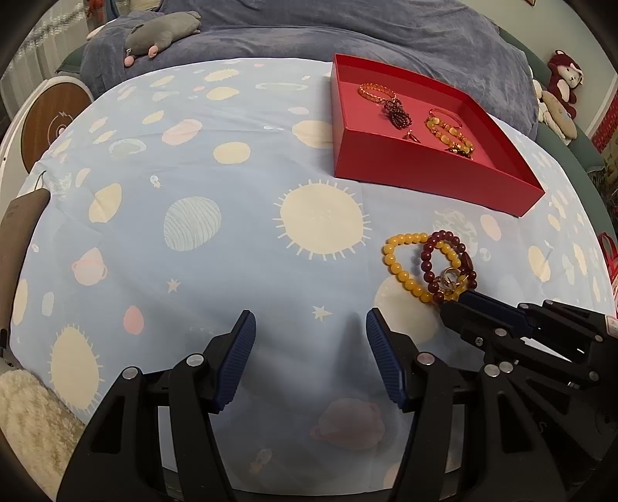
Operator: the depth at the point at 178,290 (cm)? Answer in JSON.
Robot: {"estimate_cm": 13.1}
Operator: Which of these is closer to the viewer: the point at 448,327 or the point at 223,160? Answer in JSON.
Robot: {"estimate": "point at 448,327"}
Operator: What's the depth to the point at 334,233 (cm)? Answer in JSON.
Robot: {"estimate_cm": 16.3}
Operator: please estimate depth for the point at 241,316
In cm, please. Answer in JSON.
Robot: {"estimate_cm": 11.0}
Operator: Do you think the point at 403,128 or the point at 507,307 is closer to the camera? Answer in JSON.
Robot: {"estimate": "point at 507,307"}
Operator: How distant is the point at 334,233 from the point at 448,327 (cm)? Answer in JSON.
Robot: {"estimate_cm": 10.1}
